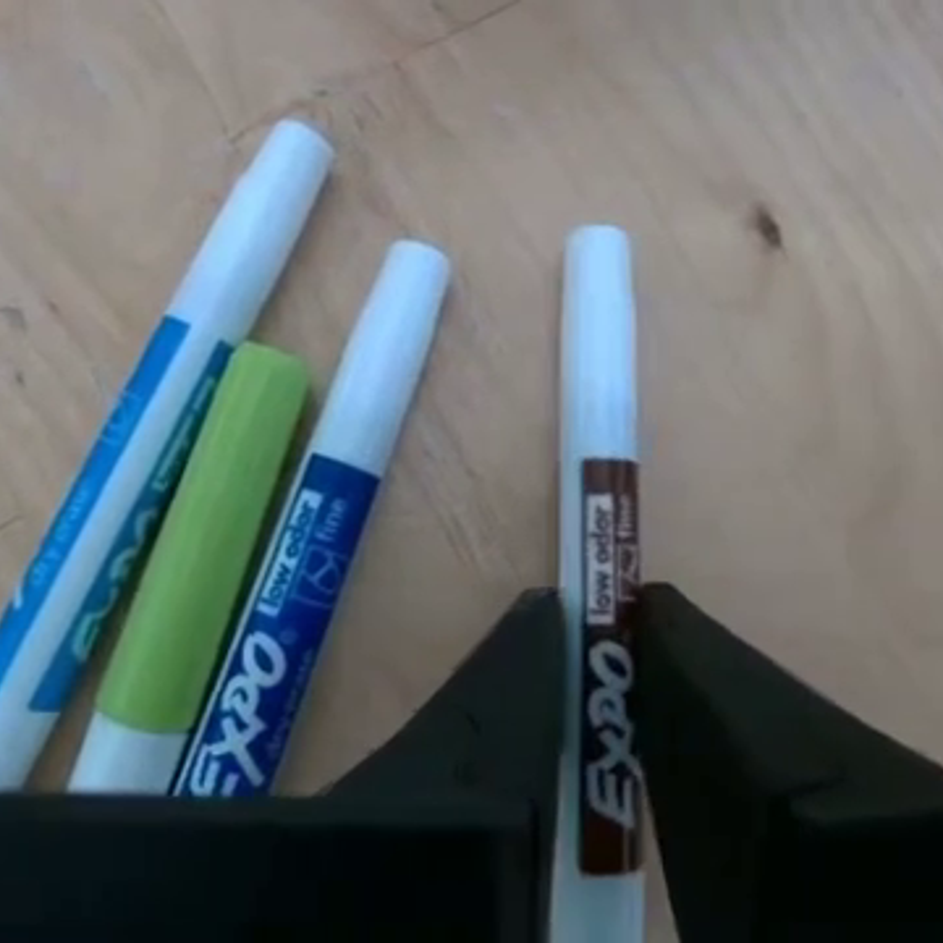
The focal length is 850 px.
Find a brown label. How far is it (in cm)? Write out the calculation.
Pixel: (611, 682)
Edge pixels: (610, 462), (610, 873)
Apparent span = 873 − 462 = 411 px
Actual span ≈ 4.6 cm
Distance = focal length × actual span ÷ apparent span = 850 × 4.6 ÷ 411 = 9.5 cm
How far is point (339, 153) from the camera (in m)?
0.103
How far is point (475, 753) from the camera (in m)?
0.063
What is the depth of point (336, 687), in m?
0.100
